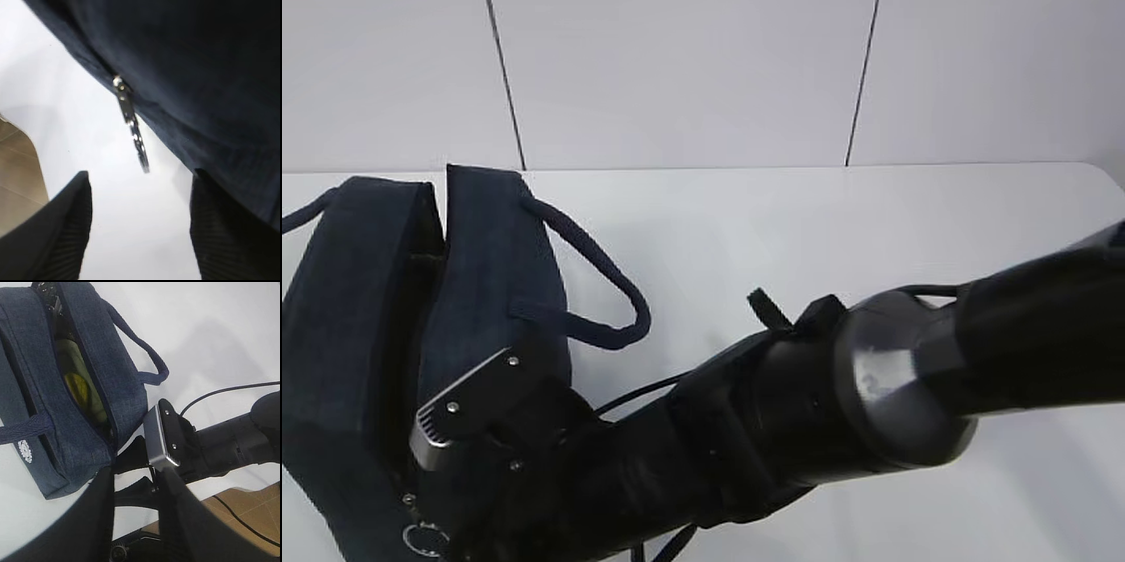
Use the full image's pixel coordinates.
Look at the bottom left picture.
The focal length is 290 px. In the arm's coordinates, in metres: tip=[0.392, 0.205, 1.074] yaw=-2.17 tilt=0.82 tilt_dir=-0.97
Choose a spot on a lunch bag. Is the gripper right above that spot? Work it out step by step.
Lunch bag: pixel (56, 393)
Spot straight below the gripper: (51, 518)
Gap right in the image ≈ -0.027 m
Gap up in the image ≈ 0.104 m
Image right, in the arm's axes = (cos(yaw), sin(yaw)) = (cos(-2.17), sin(-2.17)) = (-0.564, -0.826)
Image up, in the arm's axes = (-sin(yaw), cos(yaw)) = (0.826, -0.564)
Move = gap right * image right + gap up * image up = -0.027 * (-0.564, -0.826) + 0.104 * (0.826, -0.564) = (0.101, -0.036) m
Goal = tip + move = (0.392, 0.205) + (0.101, -0.036) = (0.493, 0.169) m
Distance to move = sqrt(0.101^2 + (-0.036)^2) = 0.107 m
Lined up (within 0.02 m)? 0.107 >= 0.02, so no
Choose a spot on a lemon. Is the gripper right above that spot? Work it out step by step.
Lemon: pixel (78, 388)
Spot straight below the gripper: (51, 518)
Gap right in the image ≈ 0.005 m
Gap up in the image ≈ 0.150 m
Image right, in the arm's axes = (cos(yaw), sin(yaw)) = (cos(-2.17), sin(-2.17)) = (-0.564, -0.826)
Image up, in the arm's axes = (-sin(yaw), cos(yaw)) = (0.826, -0.564)
Move = gap right * image right + gap up * image up = 0.005 * (-0.564, -0.826) + 0.150 * (0.826, -0.564) = (0.121, -0.089) m
Goal = tip + move = (0.392, 0.205) + (0.121, -0.089) = (0.513, 0.116) m
Distance to move = sqrt(0.121^2 + (-0.089)^2) = 0.150 m
Lined up (within 0.02 m)? 0.150 >= 0.02, so no
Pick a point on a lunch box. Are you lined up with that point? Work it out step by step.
Lunch box: pixel (70, 355)
Spot straight below the gripper: (51, 518)
Gap right in the image ≈ -0.007 m, after correcting for the viewing angle (in raw pixels, the point is right of the landing spot)
Gap up in the image ≈ 0.204 m
Image right, in the arm's axes = (cos(yaw), sin(yaw)) = (cos(-2.17), sin(-2.17)) = (-0.564, -0.826)
Image up, in the arm's axes = (-sin(yaw), cos(yaw)) = (0.826, -0.564)
Move = gap right * image right + gap up * image up = -0.007 * (-0.564, -0.826) + 0.204 * (0.826, -0.564) = (0.172, -0.109) m
Goal = tip + move = (0.392, 0.205) + (0.172, -0.109) = (0.564, 0.096) m
Distance to move = sqrt(0.172^2 + (-0.109)^2) = 0.204 m
Lined up (within 0.02 m)? 0.204 >= 0.02, so no
